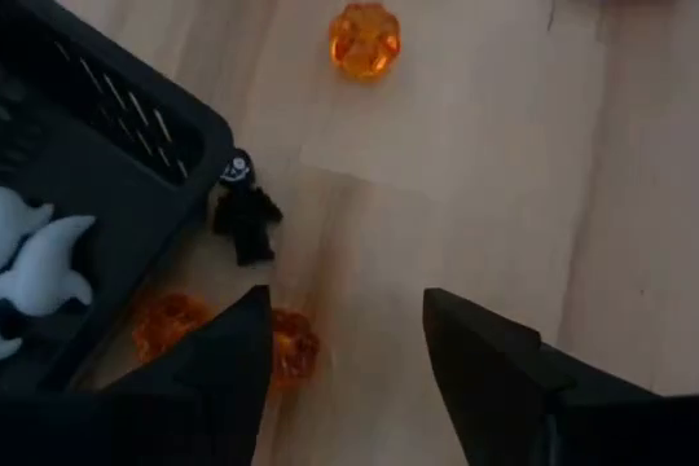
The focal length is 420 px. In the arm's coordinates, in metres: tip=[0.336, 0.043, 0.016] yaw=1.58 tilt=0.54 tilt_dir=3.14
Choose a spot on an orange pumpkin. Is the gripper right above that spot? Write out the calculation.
Orange pumpkin: pixel (364, 40)
Going straight down, the gripper lands at: (354, 311)
Gap right in the image ≈ 0.004 m
Gap up in the image ≈ 0.087 m
Image right, in the arm's axes = (cos(yaw), sin(yaw)) = (cos(1.58), sin(1.58)) = (-0.009, 1.000)
Image up, in the arm's axes = (-sin(yaw), cos(yaw)) = (-1.000, -0.009)
Move = gap right × image right + gap up × image up = 0.004 × (-0.009, 1.000) + 0.087 × (-1.000, -0.009) = (-0.087, 0.003) m
New position = tip + move = (0.336, 0.043) + (-0.087, 0.003) = (0.249, 0.046) m
Length of the move = √((-0.087)² + 0.003²) = 0.087 m
Lined up (within 0.02 m)? 0.087 ≥ 0.02, so no
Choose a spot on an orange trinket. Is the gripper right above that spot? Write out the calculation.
Orange trinket: pixel (294, 342)
Going straight down, the gripper lands at: (354, 311)
Gap right in the image ≈ -0.019 m
Gap up in the image ≈ -0.009 m
Image right, in the arm's axes = (cos(yaw), sin(yaw)) = (cos(1.58), sin(1.58)) = (-0.009, 1.000)
Image up, in the arm's axes = (-sin(yaw), cos(yaw)) = (-1.000, -0.009)
Move = gap right × image right + gap up × image up = -0.019 × (-0.009, 1.000) + (-0.009) × (-1.000, -0.009) = (0.009, -0.019) m
New position = tip + move = (0.336, 0.043) + (0.009, -0.019) = (0.345, 0.024) m
Length of the move = √(0.009² + (-0.019)²) = 0.021 m
Lined up (within 0.02 m)? 0.021 ≥ 0.02, so no
